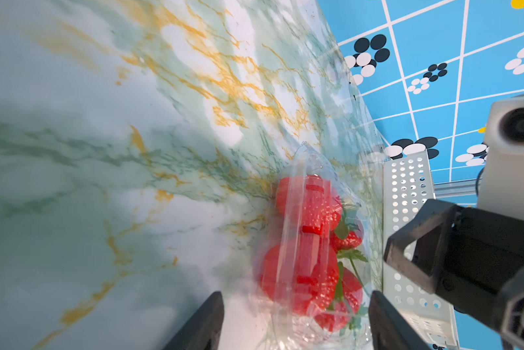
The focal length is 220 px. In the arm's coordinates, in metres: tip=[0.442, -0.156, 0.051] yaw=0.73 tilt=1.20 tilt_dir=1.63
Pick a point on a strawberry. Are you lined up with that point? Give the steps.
Strawberry: pixel (315, 271)
Where the gripper would land if lowered straight down: (236, 297)
Error right in the picture ≈ 0.028 m
Error up in the picture ≈ 0.011 m
Picture right, in the arm's axes = (cos(yaw), sin(yaw)) = (cos(0.73), sin(0.73)) = (0.745, 0.667)
Picture up, in the arm's axes = (-sin(yaw), cos(yaw)) = (-0.667, 0.745)
Move = error right × picture right + error up × picture up = 0.028 × (0.745, 0.667) + 0.011 × (-0.667, 0.745) = (0.014, 0.027) m
New position = tip + move = (0.442, -0.156) + (0.014, 0.027) = (0.456, -0.129) m
Length of the move = √(0.014² + 0.027²) = 0.030 m
Lined up (within 0.02 m)? 0.030 ≥ 0.02, so no
